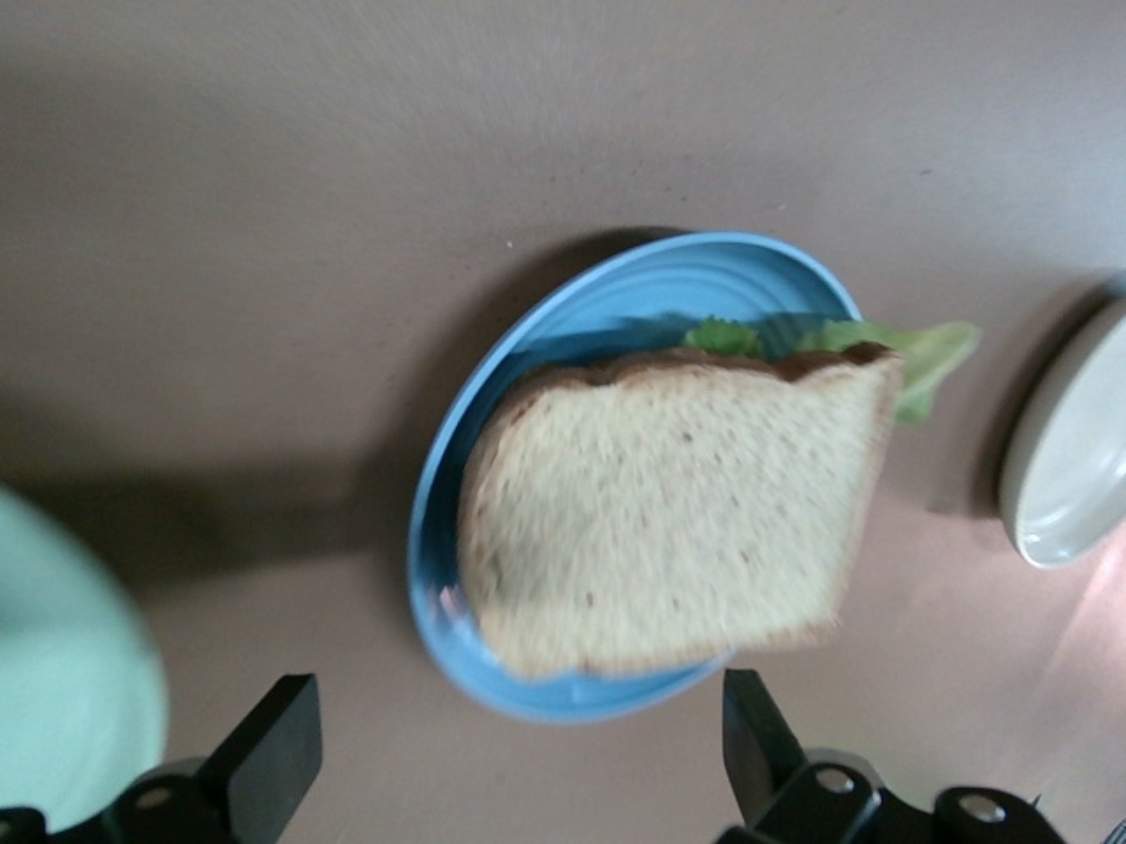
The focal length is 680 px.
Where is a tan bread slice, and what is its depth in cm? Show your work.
Position in the image: (662, 514)
Opposite edges: (459, 519), (867, 504)
Size in pixels = √((867 - 459)² + (519 - 504)²) = 408 px
Physical size ≈ 13.7 cm
Depth = focal length · physical size / size in pixels = 680 · 13.7 / 408 = 22.8 cm
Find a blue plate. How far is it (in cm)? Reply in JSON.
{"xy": [643, 298], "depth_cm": 22.9}
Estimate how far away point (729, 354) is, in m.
0.229
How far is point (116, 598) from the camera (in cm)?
17.5
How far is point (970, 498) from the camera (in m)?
0.412
